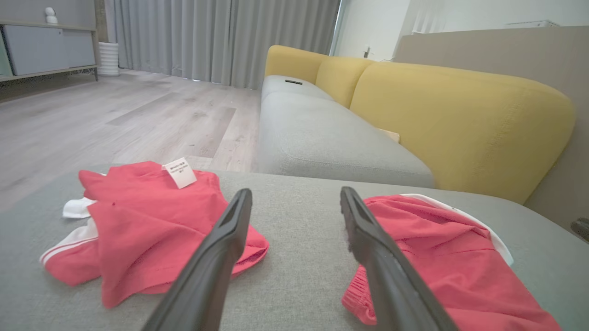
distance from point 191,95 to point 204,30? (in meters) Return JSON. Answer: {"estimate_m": 1.34}
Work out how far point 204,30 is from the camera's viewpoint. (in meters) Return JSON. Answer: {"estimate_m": 3.10}
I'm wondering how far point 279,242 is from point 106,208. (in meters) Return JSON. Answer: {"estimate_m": 0.17}
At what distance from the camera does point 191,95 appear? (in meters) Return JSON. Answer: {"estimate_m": 2.45}
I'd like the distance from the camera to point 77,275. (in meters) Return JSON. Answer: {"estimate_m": 0.19}
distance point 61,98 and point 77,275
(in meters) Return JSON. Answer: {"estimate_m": 2.27}
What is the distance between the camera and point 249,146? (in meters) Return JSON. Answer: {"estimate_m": 1.48}
